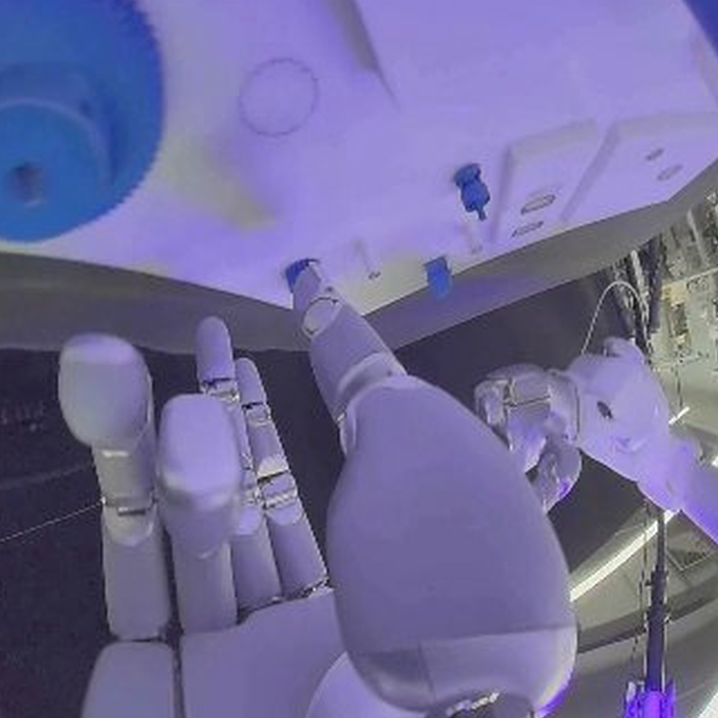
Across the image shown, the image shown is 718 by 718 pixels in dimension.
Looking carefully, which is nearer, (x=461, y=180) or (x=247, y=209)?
(x=247, y=209)

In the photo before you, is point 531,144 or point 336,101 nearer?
point 336,101

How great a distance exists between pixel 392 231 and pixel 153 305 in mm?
146

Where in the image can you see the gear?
(32,99)

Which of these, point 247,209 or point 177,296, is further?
point 177,296

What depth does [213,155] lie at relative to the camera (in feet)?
0.274

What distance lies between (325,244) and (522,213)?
13.3cm

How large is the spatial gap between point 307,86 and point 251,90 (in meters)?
0.016

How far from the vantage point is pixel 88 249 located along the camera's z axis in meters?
0.083

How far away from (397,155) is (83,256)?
0.421 ft

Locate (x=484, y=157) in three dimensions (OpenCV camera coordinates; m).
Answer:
(0.062, -0.081, 0.133)

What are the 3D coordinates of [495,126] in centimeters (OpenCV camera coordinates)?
(5.9, -8.2, 11.2)

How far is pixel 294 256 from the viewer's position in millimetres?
166

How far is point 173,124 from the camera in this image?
2.61 inches

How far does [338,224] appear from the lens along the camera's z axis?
15.3cm

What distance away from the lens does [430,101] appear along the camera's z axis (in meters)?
0.094

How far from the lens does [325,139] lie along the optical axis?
0.098m

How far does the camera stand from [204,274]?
14.2 centimetres
